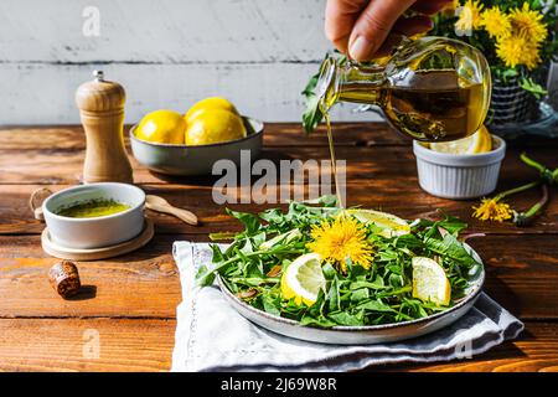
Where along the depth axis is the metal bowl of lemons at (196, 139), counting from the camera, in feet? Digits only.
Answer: 4.6
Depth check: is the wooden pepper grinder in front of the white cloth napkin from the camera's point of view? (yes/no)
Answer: no
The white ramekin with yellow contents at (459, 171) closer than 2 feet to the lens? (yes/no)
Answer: no
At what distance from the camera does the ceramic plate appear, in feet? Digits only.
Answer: 3.1
